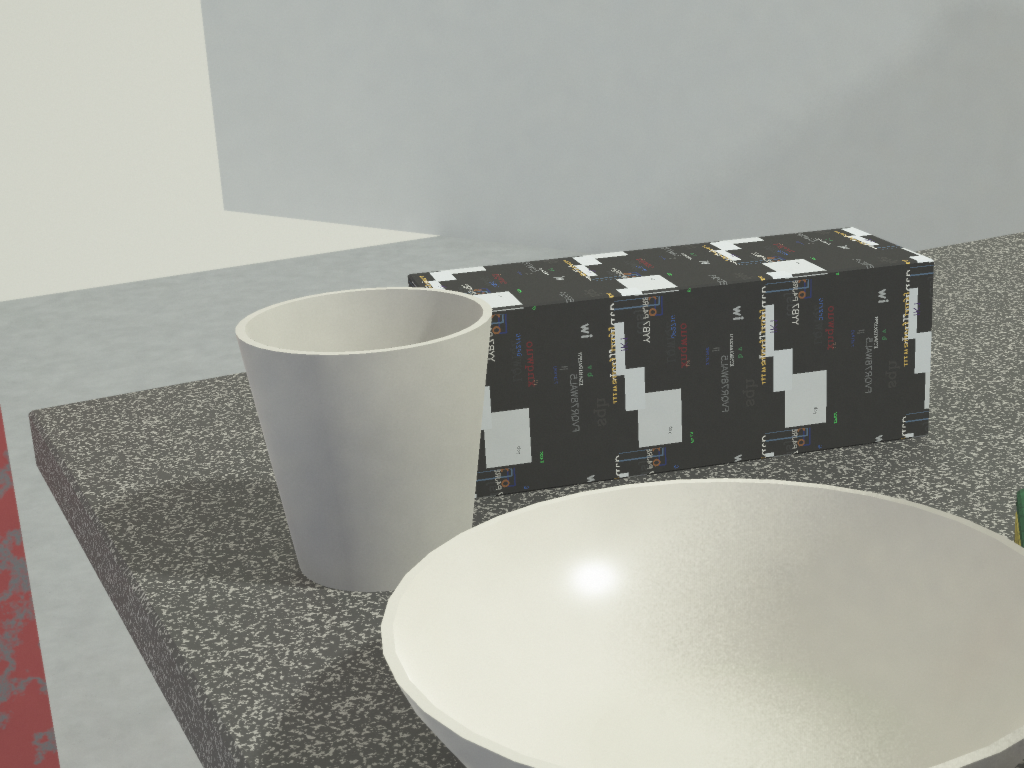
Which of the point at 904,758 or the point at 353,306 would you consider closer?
the point at 904,758

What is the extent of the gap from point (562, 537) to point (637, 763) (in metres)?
0.08

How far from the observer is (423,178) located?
5194mm

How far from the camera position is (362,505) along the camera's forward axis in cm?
47.5

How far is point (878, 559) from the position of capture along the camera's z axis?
1.395 ft

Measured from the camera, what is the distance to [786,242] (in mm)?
622

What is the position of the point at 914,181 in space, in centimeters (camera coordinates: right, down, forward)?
(110.0, -55.3, 405.4)

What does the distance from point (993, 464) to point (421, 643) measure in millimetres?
282

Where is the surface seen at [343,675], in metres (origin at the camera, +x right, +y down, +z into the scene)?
(-0.050, 0.086, 0.436)

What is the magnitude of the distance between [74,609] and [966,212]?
8.564 feet

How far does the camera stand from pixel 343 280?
4.64 m

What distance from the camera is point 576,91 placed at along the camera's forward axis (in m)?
4.68

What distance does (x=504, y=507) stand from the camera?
553mm

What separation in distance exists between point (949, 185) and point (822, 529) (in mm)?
3764

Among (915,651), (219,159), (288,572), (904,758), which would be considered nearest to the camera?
(904,758)

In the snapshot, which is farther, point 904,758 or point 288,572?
point 288,572

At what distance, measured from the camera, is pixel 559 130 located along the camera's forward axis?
4766 mm
